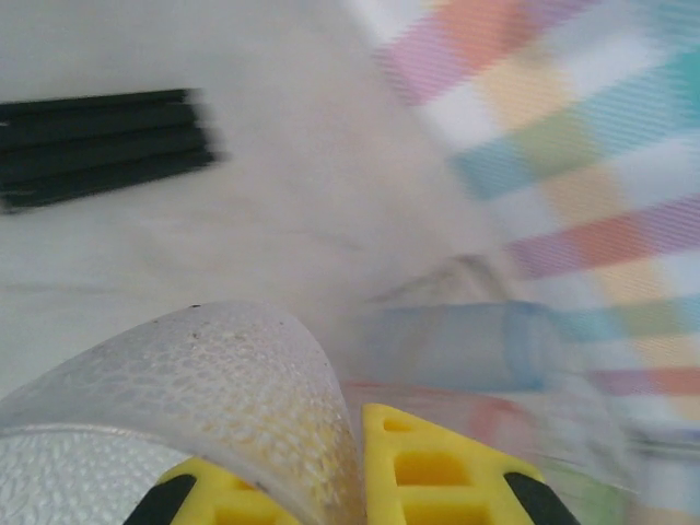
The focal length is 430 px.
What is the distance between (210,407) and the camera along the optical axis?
0.223 feet

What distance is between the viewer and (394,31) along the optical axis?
20.51 inches

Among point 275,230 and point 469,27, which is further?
point 469,27

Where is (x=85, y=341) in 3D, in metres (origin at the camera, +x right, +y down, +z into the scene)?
(-0.158, 0.048, 0.260)

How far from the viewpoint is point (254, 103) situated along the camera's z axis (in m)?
0.378

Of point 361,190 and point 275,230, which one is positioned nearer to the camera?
point 275,230

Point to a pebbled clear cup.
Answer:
(197, 372)

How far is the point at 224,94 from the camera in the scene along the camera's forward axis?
14.13 inches

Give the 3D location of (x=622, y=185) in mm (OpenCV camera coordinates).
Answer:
(355, -100, 540)

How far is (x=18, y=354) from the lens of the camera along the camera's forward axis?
9.34 inches

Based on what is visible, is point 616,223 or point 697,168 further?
point 616,223

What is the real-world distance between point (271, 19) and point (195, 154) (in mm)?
188

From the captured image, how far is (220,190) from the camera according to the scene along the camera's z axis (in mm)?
340

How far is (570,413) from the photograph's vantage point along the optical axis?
682mm

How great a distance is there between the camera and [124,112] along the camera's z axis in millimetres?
279

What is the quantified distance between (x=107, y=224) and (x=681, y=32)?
538 mm

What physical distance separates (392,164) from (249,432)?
1.487ft

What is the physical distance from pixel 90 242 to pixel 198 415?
0.251 meters
